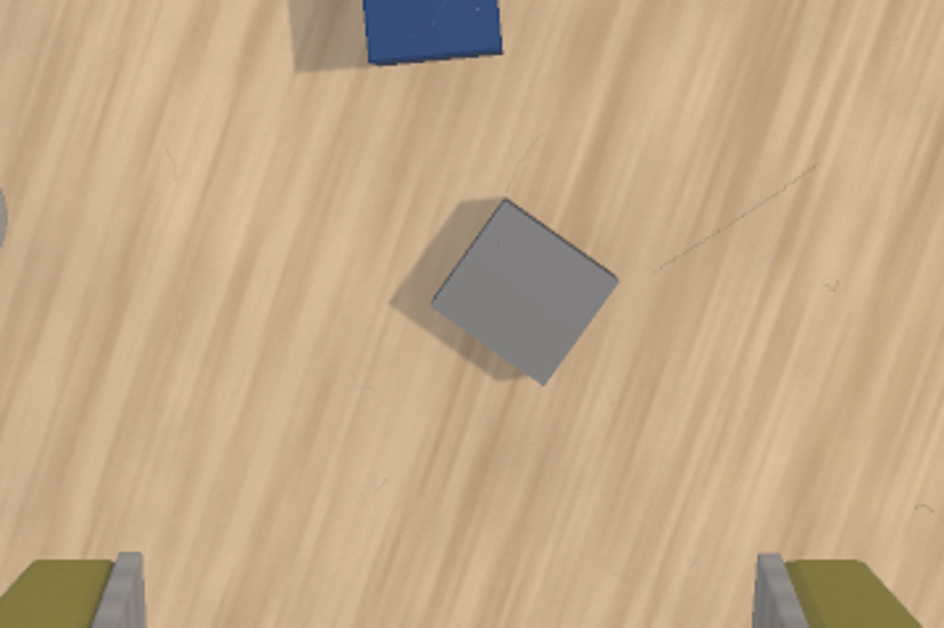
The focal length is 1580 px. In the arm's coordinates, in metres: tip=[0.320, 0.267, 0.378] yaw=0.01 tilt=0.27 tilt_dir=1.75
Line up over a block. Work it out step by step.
Block: at (524, 292)
Where the gripper would land: (493, 239)
Gap right in the picture ≈ 0.008 m
Gap up in the picture ≈ -0.014 m
Picture right, in the arm's axes = (cos(yaw), sin(yaw)) = (cos(0.01), sin(0.01)) = (1.000, 0.010)
Picture up, in the arm's axes = (-sin(yaw), cos(yaw)) = (-0.010, 1.000)
Move = gap right × picture right + gap up × picture up = 0.008 × (1.000, 0.010) + (-0.014) × (-0.010, 1.000) = (0.008, -0.014) m
Target = tip + move = (0.320, 0.267) + (0.008, -0.014) = (0.328, 0.253) m
Distance to move = √(0.008² + (-0.014)²) = 0.016 m
Lined up before moving (within 0.02 m)? 0.016 < 0.02, so yes
